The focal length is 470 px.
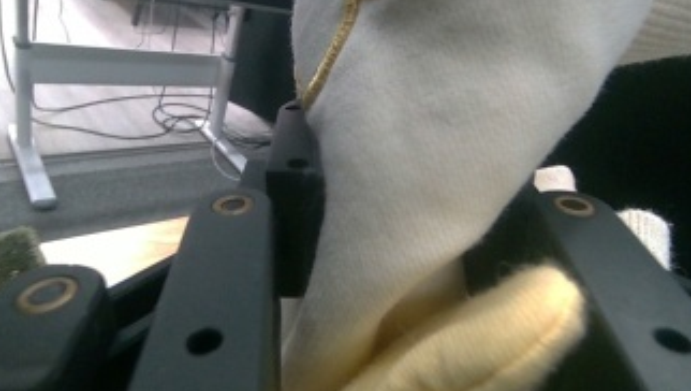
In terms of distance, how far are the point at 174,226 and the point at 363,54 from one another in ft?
1.830

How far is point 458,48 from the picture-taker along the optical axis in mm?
69

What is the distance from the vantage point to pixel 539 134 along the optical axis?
0.232 ft

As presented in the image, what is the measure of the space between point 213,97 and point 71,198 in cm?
80.6

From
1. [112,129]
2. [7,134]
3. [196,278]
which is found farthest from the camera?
[112,129]

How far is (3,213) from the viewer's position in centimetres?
139.5

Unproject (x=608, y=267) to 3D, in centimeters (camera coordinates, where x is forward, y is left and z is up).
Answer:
(6.5, -3.7, -1.0)

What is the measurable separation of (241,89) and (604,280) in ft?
8.024

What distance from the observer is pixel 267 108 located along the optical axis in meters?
2.328

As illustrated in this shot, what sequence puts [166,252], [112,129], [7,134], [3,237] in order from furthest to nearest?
[112,129]
[7,134]
[166,252]
[3,237]

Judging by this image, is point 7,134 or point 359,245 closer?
point 359,245

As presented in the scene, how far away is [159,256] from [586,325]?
1.750ft

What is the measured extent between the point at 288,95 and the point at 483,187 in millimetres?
2218

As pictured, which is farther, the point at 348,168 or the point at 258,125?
the point at 258,125

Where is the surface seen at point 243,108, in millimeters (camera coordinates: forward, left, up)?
(2419, 532, 454)

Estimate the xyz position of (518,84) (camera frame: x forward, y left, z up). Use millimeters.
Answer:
(68, -25, 16)

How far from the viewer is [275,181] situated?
0.264 feet

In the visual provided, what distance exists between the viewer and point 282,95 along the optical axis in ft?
7.349

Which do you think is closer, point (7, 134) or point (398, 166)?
point (398, 166)

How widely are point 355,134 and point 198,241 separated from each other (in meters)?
0.030

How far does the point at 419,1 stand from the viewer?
70mm

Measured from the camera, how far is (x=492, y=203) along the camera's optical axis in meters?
0.074

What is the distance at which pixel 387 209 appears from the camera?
75mm
